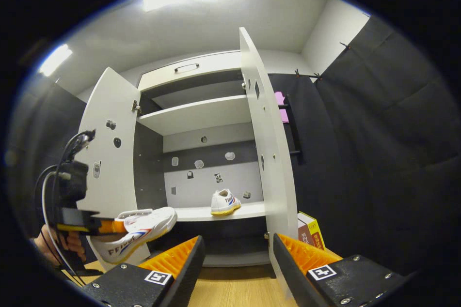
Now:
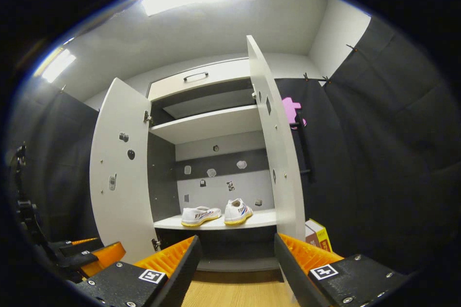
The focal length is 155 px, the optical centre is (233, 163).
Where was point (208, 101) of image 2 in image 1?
[197, 92]
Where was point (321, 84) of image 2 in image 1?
[312, 80]
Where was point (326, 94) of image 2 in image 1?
[317, 90]
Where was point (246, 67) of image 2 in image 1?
[237, 59]
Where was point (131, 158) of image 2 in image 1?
[117, 146]
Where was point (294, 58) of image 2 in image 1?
[287, 56]
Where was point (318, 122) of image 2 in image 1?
[308, 117]
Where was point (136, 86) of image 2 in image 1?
[127, 77]
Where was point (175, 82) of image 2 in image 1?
[166, 72]
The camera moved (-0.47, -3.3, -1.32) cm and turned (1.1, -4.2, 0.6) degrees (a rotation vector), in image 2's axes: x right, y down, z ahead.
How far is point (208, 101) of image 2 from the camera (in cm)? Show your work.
In image 1: (197, 92)
Lens distortion: too large to triangulate
Estimated depth ≈ 74.0 cm
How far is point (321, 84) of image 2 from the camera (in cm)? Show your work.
In image 1: (312, 80)
Lens distortion: too large to triangulate
Estimated depth ≈ 104.0 cm
